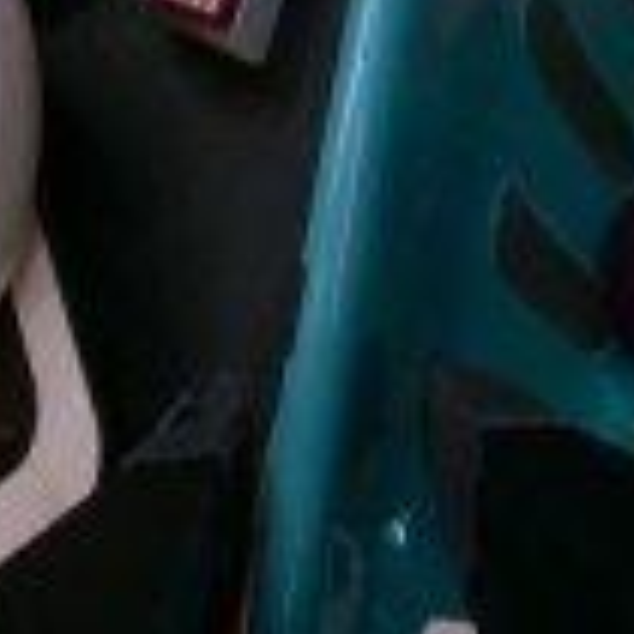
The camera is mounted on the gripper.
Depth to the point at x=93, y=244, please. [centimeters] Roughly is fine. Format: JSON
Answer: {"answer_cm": 33}
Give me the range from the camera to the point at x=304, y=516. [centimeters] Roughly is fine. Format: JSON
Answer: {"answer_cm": 11}
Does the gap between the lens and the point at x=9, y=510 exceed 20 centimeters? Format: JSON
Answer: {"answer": true}
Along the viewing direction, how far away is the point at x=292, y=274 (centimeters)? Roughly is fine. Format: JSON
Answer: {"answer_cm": 30}
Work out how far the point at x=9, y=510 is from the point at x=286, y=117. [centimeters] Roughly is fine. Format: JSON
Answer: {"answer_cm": 13}
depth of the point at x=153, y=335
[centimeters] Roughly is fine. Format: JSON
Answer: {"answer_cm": 31}
